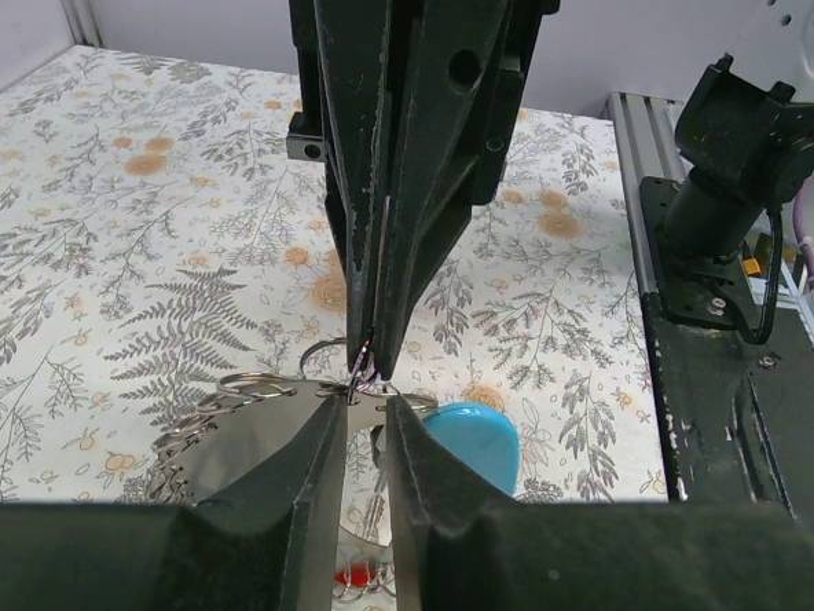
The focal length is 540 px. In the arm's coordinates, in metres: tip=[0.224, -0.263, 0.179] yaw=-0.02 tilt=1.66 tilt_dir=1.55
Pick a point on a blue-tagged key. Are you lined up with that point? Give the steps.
Blue-tagged key: at (473, 438)
Going straight down, the gripper lands at: (358, 606)
Gap right in the image ≈ 0.035 m
Gap up in the image ≈ 0.004 m
Image right, in the arm's axes = (cos(yaw), sin(yaw)) = (cos(-0.02), sin(-0.02)) = (1.000, -0.020)
Image up, in the arm's axes = (-sin(yaw), cos(yaw)) = (0.020, 1.000)
Move = gap right × image right + gap up × image up = 0.035 × (1.000, -0.020) + 0.004 × (0.020, 1.000) = (0.035, 0.003) m
Goal = tip + move = (0.224, -0.263) + (0.035, 0.003) = (0.259, -0.260) m
Length of the move = √(0.035² + 0.003²) = 0.035 m
Lined up (within 0.02 m)? 0.035 ≥ 0.02, so no
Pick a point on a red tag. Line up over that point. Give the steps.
Red tag: at (358, 570)
Going straight down, the gripper lands at: (358, 606)
Gap right in the image ≈ 0.000 m
Gap up in the image ≈ 0.016 m
Image right, in the arm's axes = (cos(yaw), sin(yaw)) = (cos(-0.02), sin(-0.02)) = (1.000, -0.020)
Image up, in the arm's axes = (-sin(yaw), cos(yaw)) = (0.020, 1.000)
Move = gap right × image right + gap up × image up = 0.000 × (1.000, -0.020) + 0.016 × (0.020, 1.000) = (0.000, 0.016) m
Goal = tip + move = (0.224, -0.263) + (0.000, 0.016) = (0.224, -0.247) m
Length of the move = √(0.000² + 0.016²) = 0.016 m
Lined up before moving (within 0.02 m)? 0.016 < 0.02, so yes
